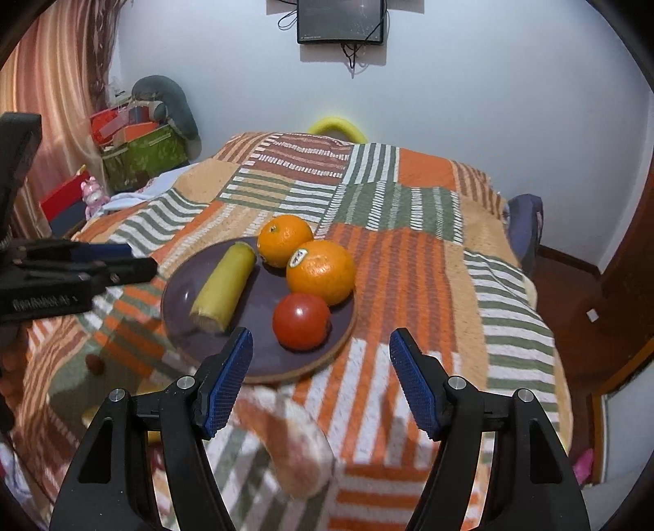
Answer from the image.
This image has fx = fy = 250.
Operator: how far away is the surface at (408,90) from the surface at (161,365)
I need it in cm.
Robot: 129.4
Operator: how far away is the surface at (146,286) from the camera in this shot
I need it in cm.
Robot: 25.4
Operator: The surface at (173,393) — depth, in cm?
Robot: 6.4
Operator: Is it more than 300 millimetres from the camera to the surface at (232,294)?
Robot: no
